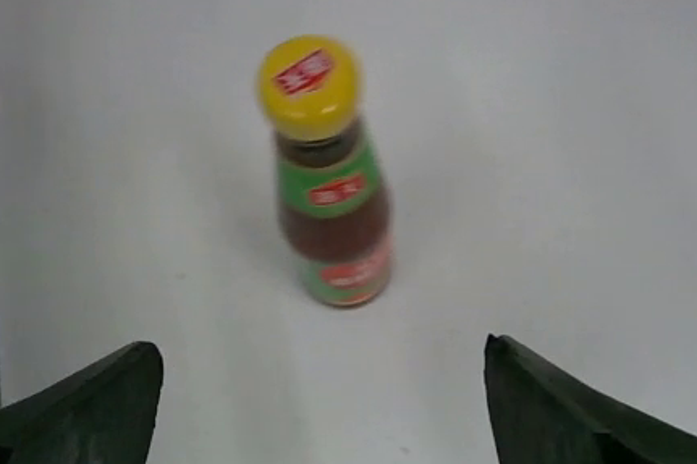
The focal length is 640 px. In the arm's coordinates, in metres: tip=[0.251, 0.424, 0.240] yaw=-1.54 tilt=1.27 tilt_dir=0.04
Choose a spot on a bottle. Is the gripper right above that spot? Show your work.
Bottle: pixel (332, 193)
Going straight down, the gripper lands at: (349, 456)
Gap right in the picture ≈ -0.001 m
Gap up in the picture ≈ 0.078 m
Picture right, in the arm's axes = (cos(yaw), sin(yaw)) = (cos(-1.54), sin(-1.54)) = (0.031, -1.000)
Picture up, in the arm's axes = (-sin(yaw), cos(yaw)) = (1.000, 0.031)
Move = gap right · picture right + gap up · picture up = -0.001 · (0.031, -1.000) + 0.078 · (1.000, 0.031) = (0.078, 0.003) m
New position = tip + move = (0.251, 0.424) + (0.078, 0.003) = (0.329, 0.427) m
Distance to move = √(0.078² + 0.003²) = 0.078 m
Lined up (within 0.02 m)? 0.078 ≥ 0.02, so no
